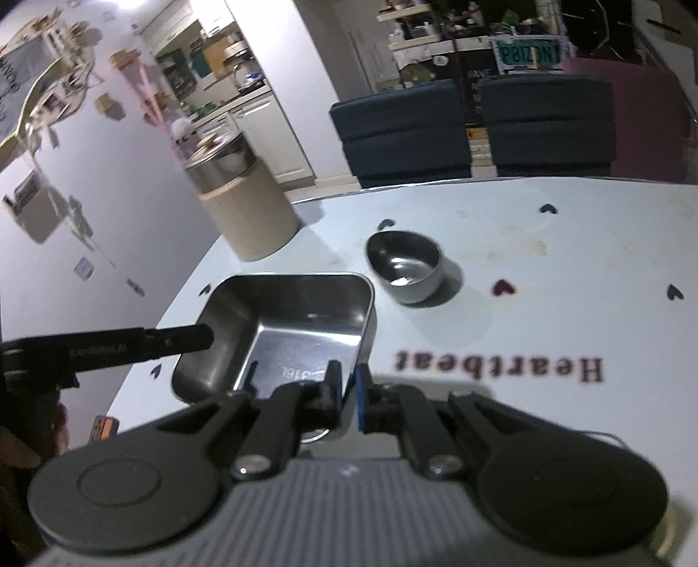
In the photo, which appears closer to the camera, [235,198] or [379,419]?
[379,419]

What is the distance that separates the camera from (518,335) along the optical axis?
29.3cm

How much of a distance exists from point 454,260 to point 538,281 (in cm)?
10.9

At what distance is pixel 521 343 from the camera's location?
28.6 cm

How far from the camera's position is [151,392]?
0.430m

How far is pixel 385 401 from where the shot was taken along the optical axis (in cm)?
8.9

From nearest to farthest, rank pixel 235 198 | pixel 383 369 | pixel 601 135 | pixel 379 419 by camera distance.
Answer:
pixel 379 419 < pixel 383 369 < pixel 235 198 < pixel 601 135

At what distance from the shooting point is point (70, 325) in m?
0.654

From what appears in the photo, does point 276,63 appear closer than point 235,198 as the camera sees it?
No

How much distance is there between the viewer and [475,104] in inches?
60.27

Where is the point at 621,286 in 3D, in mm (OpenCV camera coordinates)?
(302, -14, 271)

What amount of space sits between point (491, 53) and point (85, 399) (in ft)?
7.434

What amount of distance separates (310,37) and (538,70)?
1.294 meters

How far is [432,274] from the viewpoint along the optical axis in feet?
1.073

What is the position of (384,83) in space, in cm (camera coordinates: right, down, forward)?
(24.0, -154.6, 196.9)

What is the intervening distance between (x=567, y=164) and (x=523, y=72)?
3.489ft

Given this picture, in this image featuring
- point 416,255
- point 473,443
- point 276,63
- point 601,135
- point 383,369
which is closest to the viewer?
point 473,443

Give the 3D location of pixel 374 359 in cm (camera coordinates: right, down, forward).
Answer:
(2.4, 6.4, 33.8)

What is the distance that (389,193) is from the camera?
54.7cm

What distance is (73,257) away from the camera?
2.170 feet

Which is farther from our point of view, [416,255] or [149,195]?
[149,195]

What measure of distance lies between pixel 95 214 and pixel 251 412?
3.272 ft

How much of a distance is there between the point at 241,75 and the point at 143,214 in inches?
72.62
